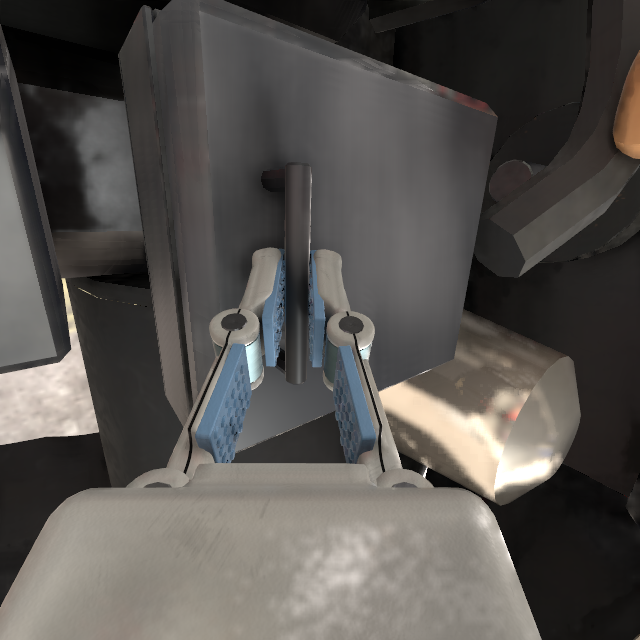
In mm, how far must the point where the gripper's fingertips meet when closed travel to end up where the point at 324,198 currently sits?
55

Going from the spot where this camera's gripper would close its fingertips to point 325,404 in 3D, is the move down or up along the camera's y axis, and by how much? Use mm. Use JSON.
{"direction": "down", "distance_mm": 62}

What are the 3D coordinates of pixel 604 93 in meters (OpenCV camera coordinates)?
(0.225, -0.179, 0.265)

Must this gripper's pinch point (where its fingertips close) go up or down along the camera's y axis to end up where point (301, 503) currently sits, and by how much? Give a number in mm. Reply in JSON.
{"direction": "down", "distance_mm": 39}

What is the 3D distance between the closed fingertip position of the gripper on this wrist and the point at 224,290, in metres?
0.03

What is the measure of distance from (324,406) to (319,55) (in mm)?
174

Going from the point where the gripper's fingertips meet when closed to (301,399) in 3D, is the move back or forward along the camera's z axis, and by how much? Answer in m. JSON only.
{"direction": "forward", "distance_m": 0.053}

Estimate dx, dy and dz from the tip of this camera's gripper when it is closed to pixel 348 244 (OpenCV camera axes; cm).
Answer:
(2.5, -2.9, 4.2)

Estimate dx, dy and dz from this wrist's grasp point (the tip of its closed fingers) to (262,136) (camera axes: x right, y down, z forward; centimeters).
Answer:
(-1.4, -6.3, -0.2)

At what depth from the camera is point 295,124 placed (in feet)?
0.46

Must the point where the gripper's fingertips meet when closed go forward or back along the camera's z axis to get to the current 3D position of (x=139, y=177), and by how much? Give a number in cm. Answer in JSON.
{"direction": "forward", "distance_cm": 4.4}

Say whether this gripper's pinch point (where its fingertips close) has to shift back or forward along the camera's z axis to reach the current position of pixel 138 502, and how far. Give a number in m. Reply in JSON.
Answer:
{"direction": "back", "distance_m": 0.084}

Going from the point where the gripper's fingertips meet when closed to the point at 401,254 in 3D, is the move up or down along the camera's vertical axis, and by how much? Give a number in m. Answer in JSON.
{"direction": "up", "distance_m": 0.029}

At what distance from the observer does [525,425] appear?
315 mm

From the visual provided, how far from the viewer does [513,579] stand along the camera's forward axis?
4.7 centimetres

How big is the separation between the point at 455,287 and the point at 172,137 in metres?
0.21

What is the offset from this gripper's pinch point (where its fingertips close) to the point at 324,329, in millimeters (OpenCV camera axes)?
(11, 14, -16)

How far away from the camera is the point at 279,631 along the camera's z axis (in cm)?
4.1

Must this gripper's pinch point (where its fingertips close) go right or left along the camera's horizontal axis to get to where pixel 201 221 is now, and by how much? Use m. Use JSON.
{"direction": "left", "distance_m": 0.037}

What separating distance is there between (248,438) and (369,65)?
19.3 centimetres
